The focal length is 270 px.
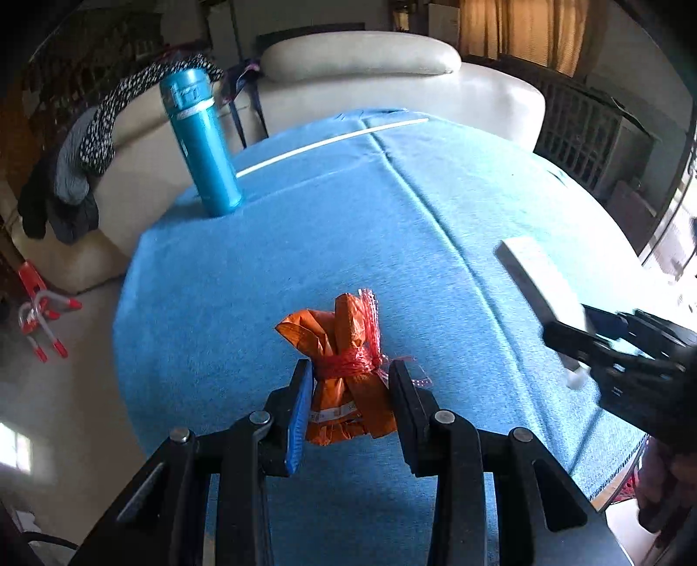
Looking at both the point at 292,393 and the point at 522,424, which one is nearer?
the point at 292,393

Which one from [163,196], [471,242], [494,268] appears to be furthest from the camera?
[163,196]

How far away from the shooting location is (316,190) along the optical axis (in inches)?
14.33

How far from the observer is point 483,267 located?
0.261 meters

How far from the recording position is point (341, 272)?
268 mm

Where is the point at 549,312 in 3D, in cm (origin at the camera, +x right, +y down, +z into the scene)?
(13.6, 1.0, 14.3)

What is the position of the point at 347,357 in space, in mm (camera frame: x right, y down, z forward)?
(0, 26, 117)

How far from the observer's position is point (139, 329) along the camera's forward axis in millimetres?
238

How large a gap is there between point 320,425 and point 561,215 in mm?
463

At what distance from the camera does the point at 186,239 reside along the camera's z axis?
32.4cm

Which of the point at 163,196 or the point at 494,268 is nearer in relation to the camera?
the point at 494,268

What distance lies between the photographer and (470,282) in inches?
9.90

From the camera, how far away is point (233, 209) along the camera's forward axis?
1.152 feet

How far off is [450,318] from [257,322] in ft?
0.580

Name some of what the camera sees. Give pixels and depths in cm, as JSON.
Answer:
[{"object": "white strip", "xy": [331, 140], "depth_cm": 47.9}, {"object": "tabletop", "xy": [305, 244], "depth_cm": 29.6}, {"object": "blue bottle", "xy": [203, 148], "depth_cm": 26.8}]

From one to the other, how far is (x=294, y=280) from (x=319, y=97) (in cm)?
57.1

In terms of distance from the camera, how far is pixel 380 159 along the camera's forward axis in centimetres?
41.6

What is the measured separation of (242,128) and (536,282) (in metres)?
0.743
